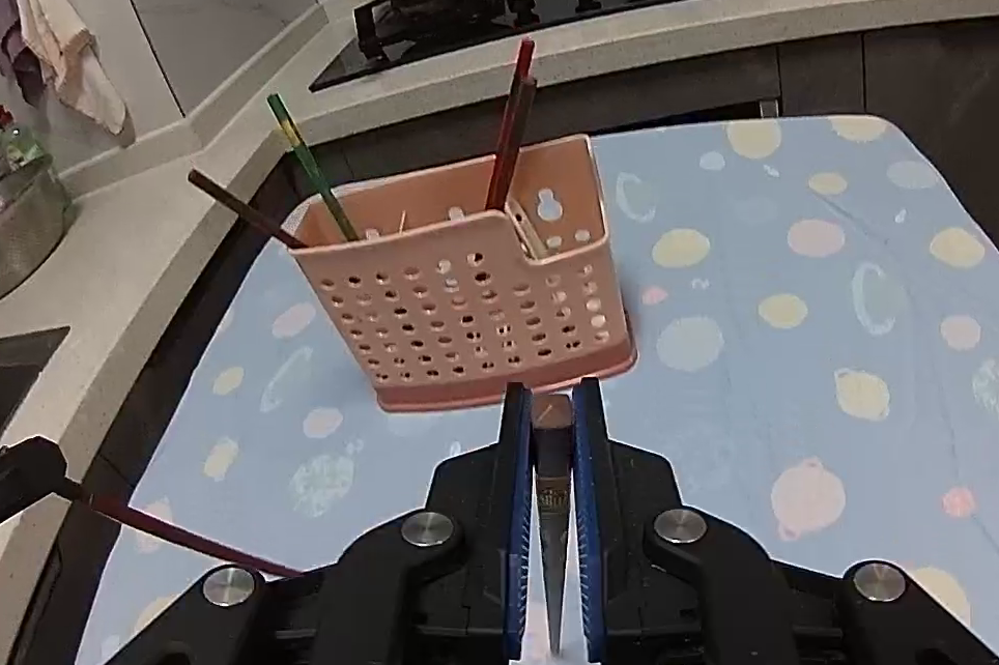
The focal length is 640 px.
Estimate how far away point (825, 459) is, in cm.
32.7
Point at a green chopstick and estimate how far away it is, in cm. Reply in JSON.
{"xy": [288, 126], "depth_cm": 38.5}
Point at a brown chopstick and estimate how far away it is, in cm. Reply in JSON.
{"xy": [259, 220], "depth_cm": 34.2}
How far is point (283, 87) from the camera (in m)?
0.985
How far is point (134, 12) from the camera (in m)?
0.722
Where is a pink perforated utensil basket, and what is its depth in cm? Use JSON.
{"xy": [444, 309], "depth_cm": 37.8}
